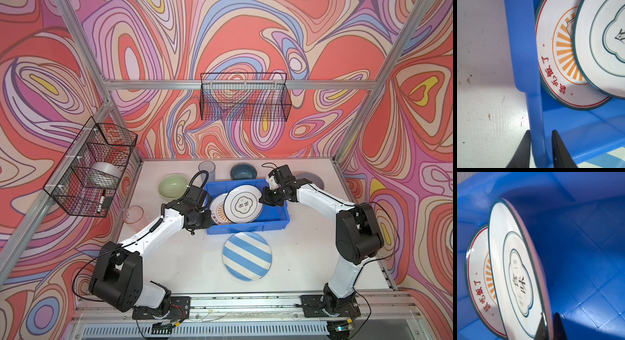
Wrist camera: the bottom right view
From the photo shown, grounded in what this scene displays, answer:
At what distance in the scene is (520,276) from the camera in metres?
0.151

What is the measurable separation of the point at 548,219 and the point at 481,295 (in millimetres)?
211

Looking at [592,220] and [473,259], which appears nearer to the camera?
[592,220]

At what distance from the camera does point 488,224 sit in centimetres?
18.1

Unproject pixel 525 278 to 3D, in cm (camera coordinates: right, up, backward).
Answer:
(-1.7, -2.5, -14.0)

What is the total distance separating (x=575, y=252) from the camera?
157 mm

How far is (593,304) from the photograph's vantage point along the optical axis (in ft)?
0.489

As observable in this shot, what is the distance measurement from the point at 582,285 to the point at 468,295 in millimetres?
244

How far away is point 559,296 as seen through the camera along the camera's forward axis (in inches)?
7.07

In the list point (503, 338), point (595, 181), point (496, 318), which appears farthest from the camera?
point (496, 318)

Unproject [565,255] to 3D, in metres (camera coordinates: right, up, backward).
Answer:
(0.037, 0.001, -0.167)

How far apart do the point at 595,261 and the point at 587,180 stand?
0.290ft

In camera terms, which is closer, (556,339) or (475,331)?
(556,339)

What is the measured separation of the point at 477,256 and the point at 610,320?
25.9 cm

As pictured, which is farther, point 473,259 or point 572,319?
point 473,259

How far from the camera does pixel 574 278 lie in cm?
16.2

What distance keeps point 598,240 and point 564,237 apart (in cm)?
4.6

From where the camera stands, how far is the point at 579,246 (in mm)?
153

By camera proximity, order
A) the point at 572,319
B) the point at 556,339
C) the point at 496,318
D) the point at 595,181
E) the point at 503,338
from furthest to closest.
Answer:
1. the point at 496,318
2. the point at 503,338
3. the point at 572,319
4. the point at 595,181
5. the point at 556,339

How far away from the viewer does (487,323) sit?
0.244 meters

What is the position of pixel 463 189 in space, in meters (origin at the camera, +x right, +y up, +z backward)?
(-0.082, 0.067, -0.130)

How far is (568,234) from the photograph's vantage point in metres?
0.161

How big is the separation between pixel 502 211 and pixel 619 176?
0.396 feet
